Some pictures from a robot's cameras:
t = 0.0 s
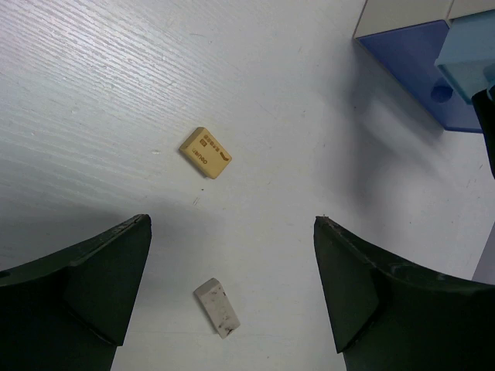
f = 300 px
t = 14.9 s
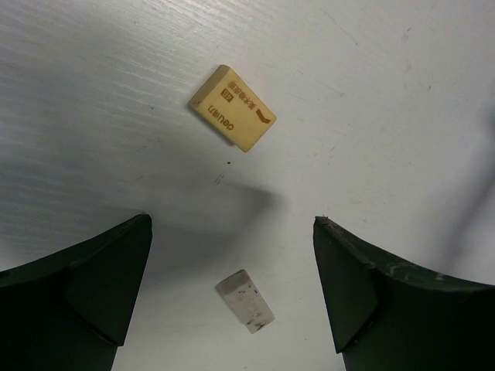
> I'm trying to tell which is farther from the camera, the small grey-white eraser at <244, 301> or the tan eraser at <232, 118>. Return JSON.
{"result": "small grey-white eraser"}
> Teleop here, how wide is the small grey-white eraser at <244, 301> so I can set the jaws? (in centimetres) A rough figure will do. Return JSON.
{"result_cm": 2}
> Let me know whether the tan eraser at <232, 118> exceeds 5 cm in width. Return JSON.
{"result": false}
